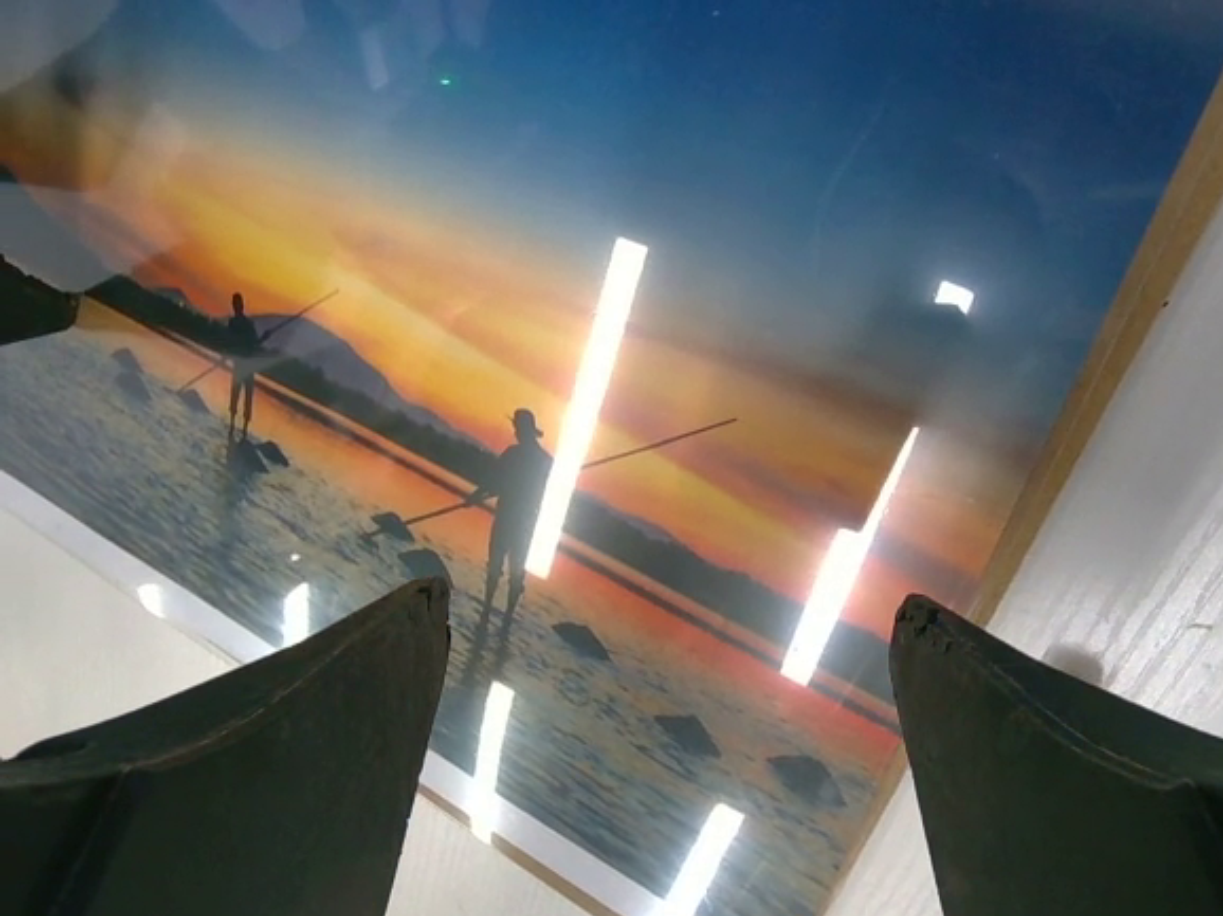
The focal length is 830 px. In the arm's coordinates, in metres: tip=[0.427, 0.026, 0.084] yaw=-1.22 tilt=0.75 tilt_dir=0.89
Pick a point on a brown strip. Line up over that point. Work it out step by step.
Brown strip: at (1160, 259)
Going straight down, the gripper lands at: (780, 521)
Gap right in the picture ≈ 0.075 m
Gap up in the picture ≈ 0.062 m
Picture right, in the arm's axes = (cos(yaw), sin(yaw)) = (cos(-1.22), sin(-1.22)) = (0.344, -0.939)
Picture up, in the arm's axes = (-sin(yaw), cos(yaw)) = (0.939, 0.344)
Move = gap right × picture right + gap up × picture up = 0.075 × (0.344, -0.939) + 0.062 × (0.939, 0.344) = (0.084, -0.049) m
Target = tip + move = (0.427, 0.026) + (0.084, -0.049) = (0.511, -0.023) m
Distance to move = √(0.084² + (-0.049)²) = 0.097 m
Lined up before moving (within 0.02 m)? 0.097 ≥ 0.02, so no
